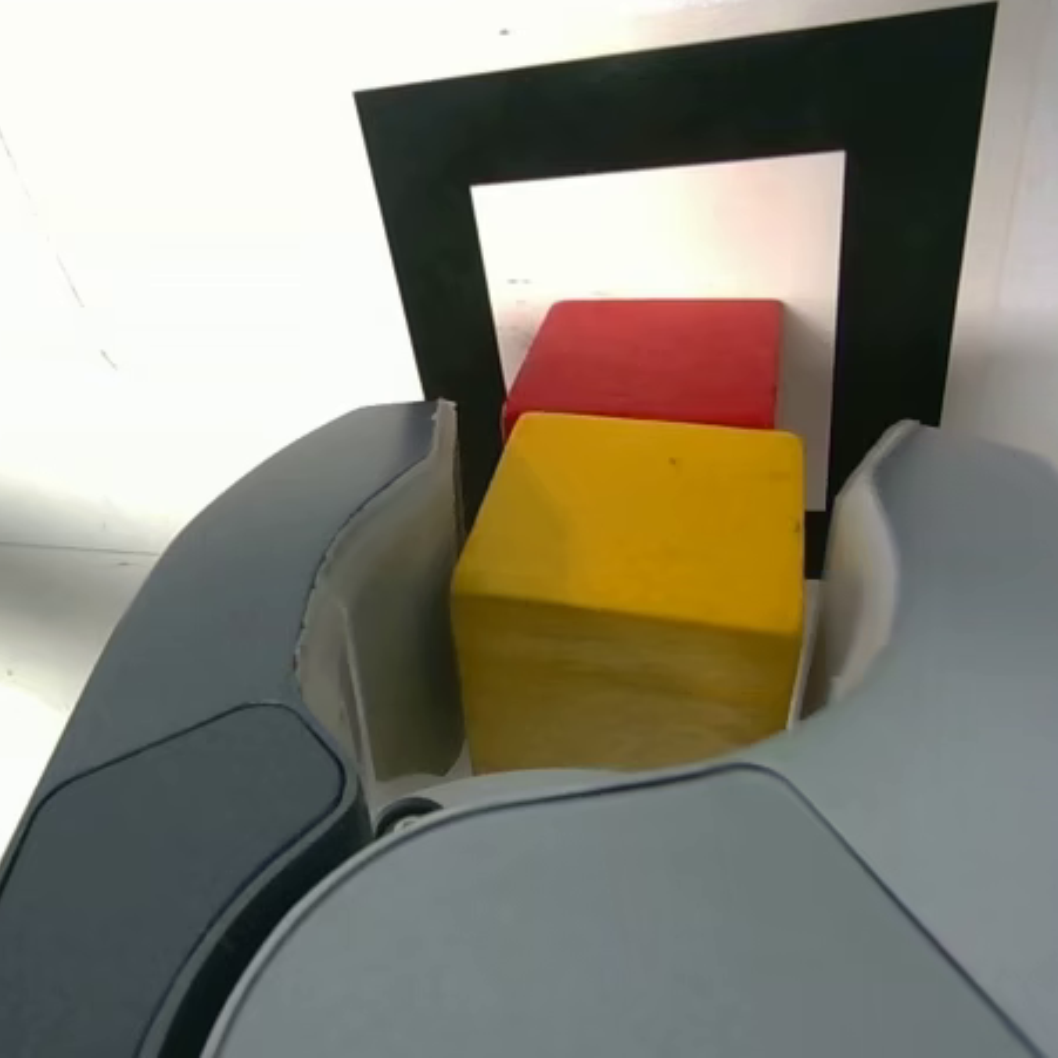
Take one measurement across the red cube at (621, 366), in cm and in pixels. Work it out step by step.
Actual size: about 4.1 cm
Opposite edges: (518, 371), (781, 359)
Size in the image = sqrt((781 - 518)^2 + (371 - 359)^2) = 263 px
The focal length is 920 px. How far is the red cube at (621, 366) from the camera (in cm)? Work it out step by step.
Depth = focal length * actual size / size in the image = 920 * 4.1 / 263 = 14.3 cm
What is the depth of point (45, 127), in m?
0.180
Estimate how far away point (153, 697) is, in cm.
7.8
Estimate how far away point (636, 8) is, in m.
0.137
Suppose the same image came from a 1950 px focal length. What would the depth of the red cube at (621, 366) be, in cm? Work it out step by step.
Depth = focal length * actual size / size in the image = 1950 * 4.1 / 263 = 30.4 cm
